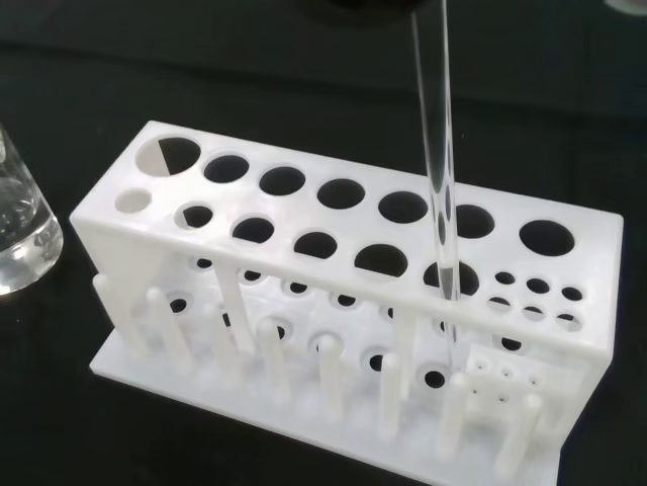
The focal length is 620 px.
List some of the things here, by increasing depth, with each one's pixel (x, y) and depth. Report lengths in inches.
white test tube rack: [322, 302], 13.4 in
clear glass beaker: [30, 234], 13.9 in

